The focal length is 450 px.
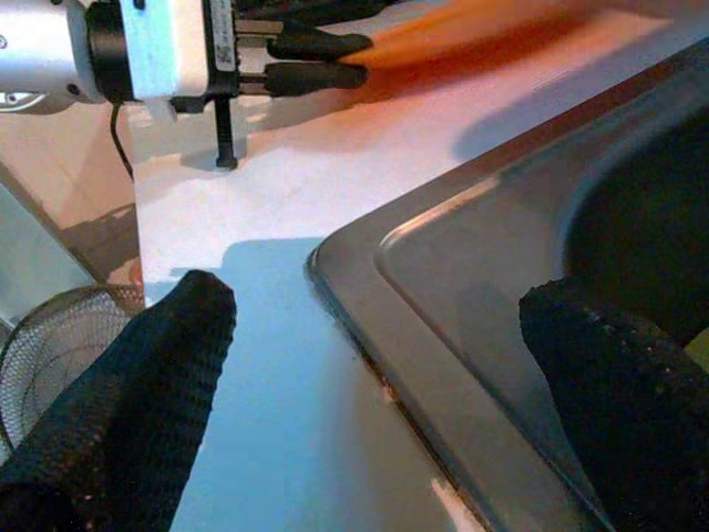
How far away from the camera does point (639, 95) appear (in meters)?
0.202

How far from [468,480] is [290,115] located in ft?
0.888

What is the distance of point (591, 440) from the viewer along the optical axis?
2.96 inches

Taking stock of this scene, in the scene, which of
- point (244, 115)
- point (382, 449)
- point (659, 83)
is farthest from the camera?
point (244, 115)

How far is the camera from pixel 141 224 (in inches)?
10.35

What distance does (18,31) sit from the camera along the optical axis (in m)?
0.190

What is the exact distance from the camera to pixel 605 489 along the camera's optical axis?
72mm

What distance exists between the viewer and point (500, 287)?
0.136 meters

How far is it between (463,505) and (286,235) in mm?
139

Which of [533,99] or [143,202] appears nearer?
[533,99]

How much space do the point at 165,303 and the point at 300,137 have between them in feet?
0.717

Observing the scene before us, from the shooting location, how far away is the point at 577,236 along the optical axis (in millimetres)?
161

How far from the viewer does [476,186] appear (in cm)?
18.5

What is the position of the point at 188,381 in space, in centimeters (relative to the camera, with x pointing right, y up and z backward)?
(-2.8, -2.1, -7.4)

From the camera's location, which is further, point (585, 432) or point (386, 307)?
point (386, 307)

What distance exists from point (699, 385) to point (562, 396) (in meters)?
0.026

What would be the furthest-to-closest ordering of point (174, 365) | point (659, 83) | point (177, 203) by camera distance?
point (177, 203) > point (659, 83) > point (174, 365)

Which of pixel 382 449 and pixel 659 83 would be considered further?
pixel 659 83

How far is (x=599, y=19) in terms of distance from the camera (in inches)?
11.13

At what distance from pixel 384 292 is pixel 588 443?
0.083m

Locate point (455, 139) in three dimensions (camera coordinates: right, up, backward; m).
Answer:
(0.052, 0.061, -0.226)

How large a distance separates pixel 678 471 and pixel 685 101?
202 millimetres

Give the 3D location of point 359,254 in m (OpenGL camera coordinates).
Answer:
(0.002, 0.002, -0.171)
